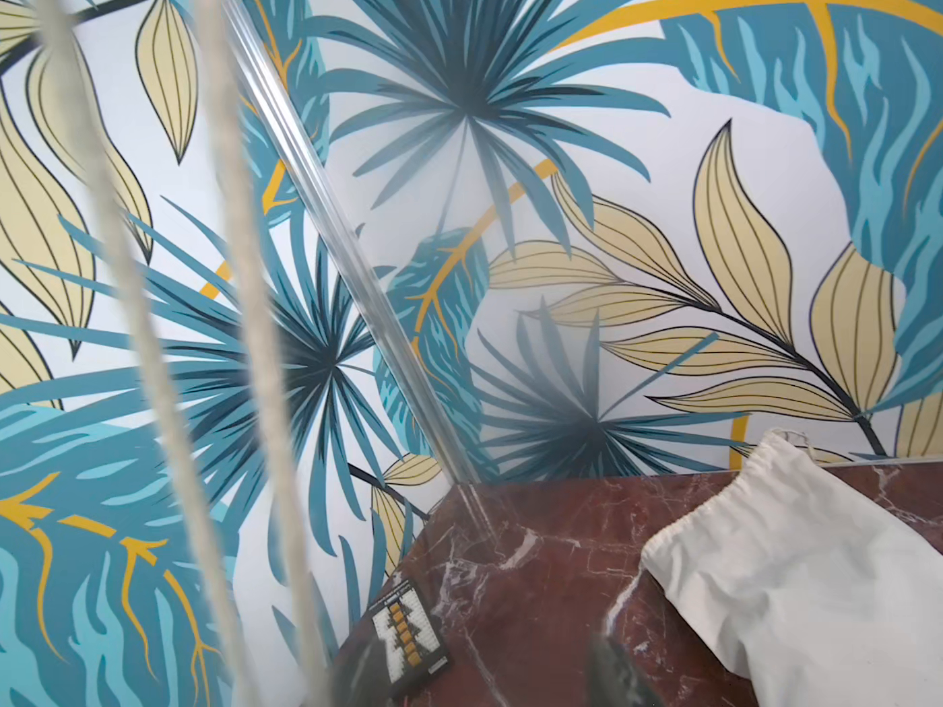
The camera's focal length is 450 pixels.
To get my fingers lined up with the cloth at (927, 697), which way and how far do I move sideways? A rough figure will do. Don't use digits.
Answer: Two hundred twenty-eight millimetres right
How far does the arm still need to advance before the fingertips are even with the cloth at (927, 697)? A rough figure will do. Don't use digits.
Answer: Eighty millimetres
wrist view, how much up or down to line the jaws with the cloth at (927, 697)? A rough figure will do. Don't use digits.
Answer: One hundred forty-five millimetres down
